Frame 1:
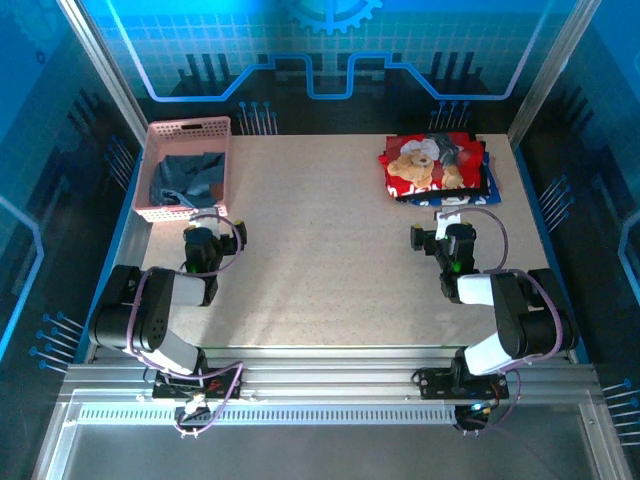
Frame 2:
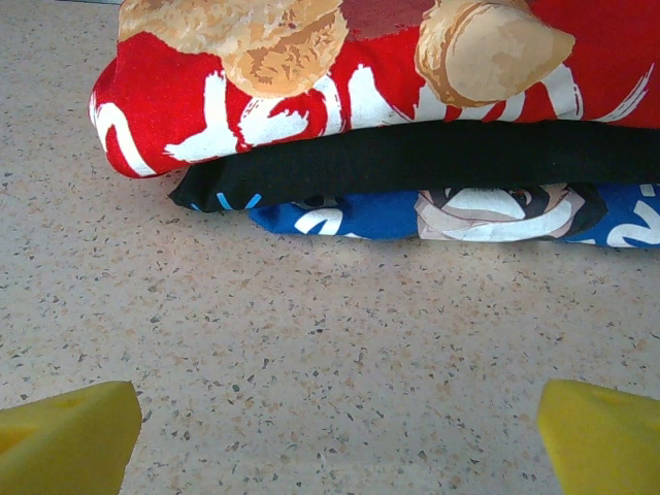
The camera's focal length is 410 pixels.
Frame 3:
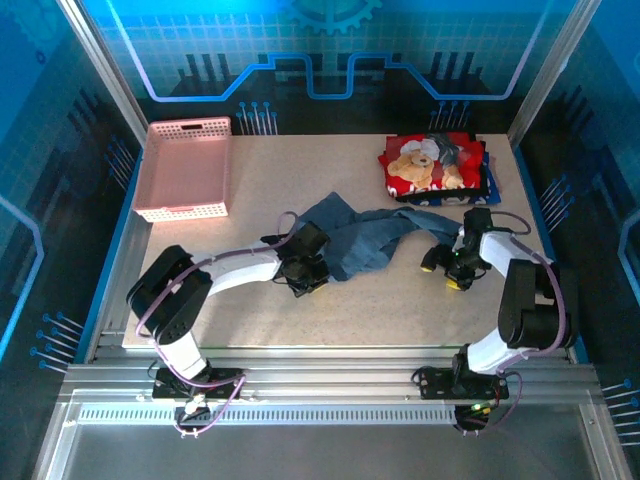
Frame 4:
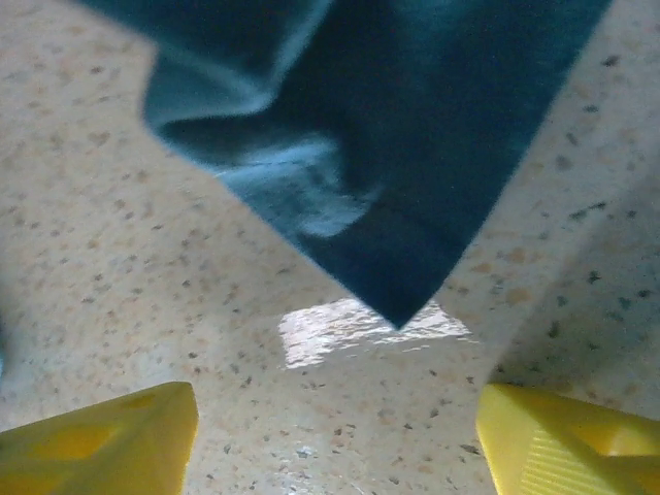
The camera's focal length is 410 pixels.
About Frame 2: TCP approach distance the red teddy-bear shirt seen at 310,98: 101mm
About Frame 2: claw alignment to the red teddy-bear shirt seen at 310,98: 10mm left, 56mm up
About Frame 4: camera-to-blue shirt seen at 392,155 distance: 73mm
